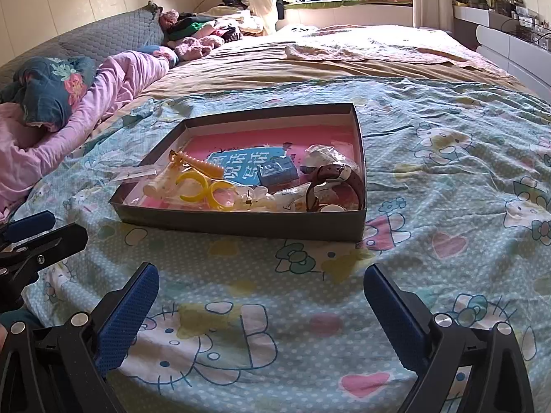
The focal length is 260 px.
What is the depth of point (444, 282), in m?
0.158
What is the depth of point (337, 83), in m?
0.532
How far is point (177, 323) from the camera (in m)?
0.186
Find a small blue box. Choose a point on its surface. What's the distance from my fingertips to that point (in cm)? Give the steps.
Where the fingertips would meet: at (263, 265), depth ~ 12.9 cm
Small blue box: at (280, 171), depth ~ 28.1 cm
Forward = object depth - fingertip depth = 28.1 - 12.9 = 15.2 cm
Right of the fingertips ~ 2.0 cm
Down from the fingertips ~ -6.4 cm
Straight-line distance = sqrt(forward**2 + right**2 + down**2) = sqrt(15.2**2 + 2.0**2 + (-6.4)**2) = 16.6 cm
